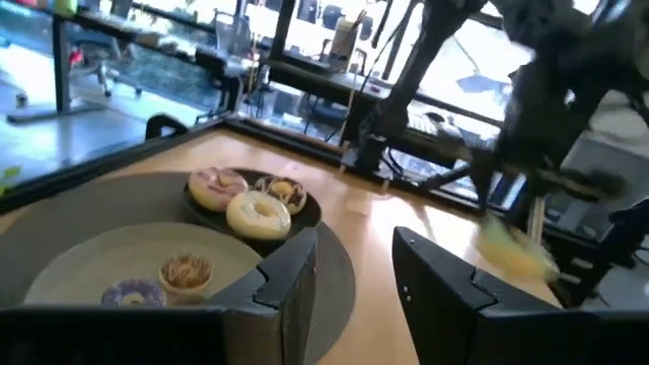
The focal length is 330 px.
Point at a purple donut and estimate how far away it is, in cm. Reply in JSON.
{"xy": [134, 292], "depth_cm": 27.9}
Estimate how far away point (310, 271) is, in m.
0.085
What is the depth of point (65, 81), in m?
2.695
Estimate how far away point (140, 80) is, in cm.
340.2
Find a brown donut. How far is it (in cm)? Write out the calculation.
Pixel: (285, 189)
Endpoints: (263, 177), (305, 205)
Apparent size = sqrt((305 - 263)^2 + (205 - 177)^2) = 50 px
True size ≈ 8.1 cm
Distance = focal length * true size / apparent size = 330 * 8.1 / 50 = 53.5 cm
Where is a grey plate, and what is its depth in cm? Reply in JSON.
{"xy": [127, 252], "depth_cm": 32.9}
